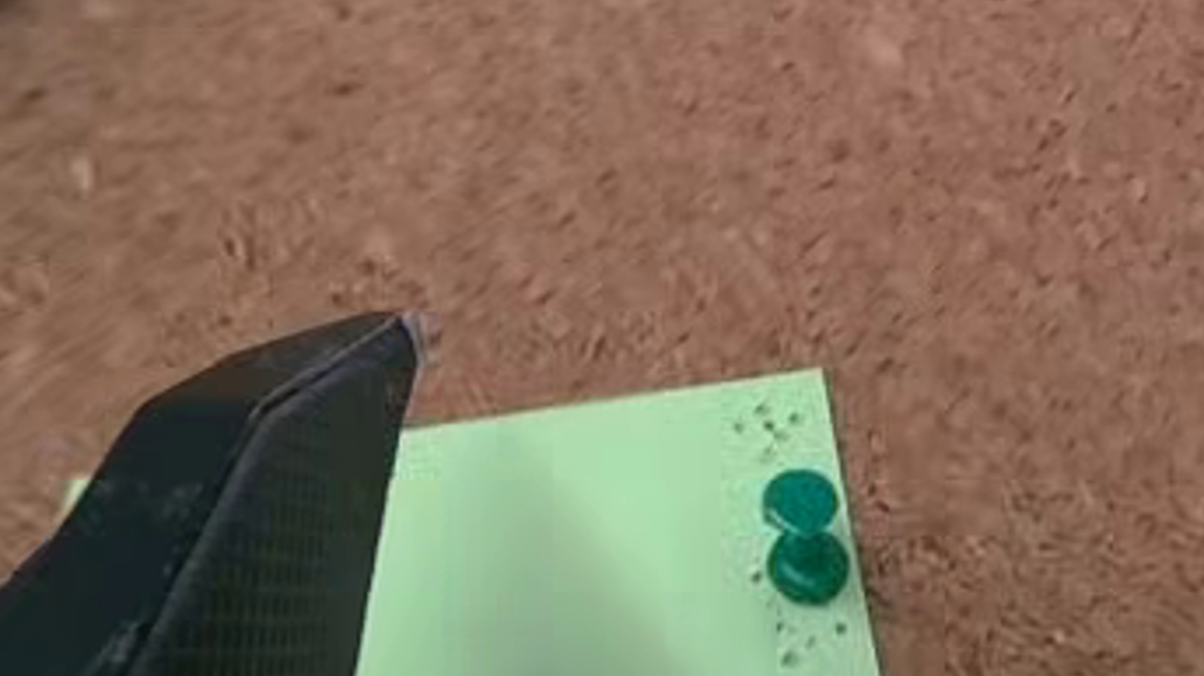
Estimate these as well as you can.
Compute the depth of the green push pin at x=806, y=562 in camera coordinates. 0.127 m
